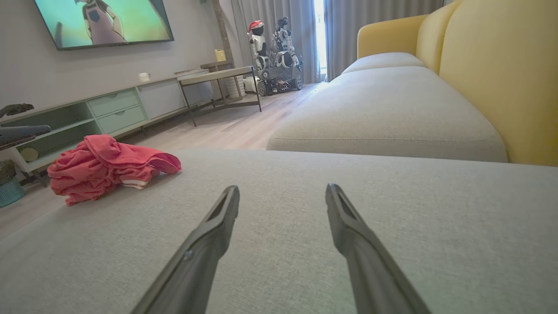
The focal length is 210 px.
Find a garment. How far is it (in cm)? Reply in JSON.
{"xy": [107, 162], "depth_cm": 33.2}
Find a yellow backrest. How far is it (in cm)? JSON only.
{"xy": [498, 66], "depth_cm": 50.0}
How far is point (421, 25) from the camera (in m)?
1.917
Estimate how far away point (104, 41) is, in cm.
190.4
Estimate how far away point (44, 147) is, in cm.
154.0
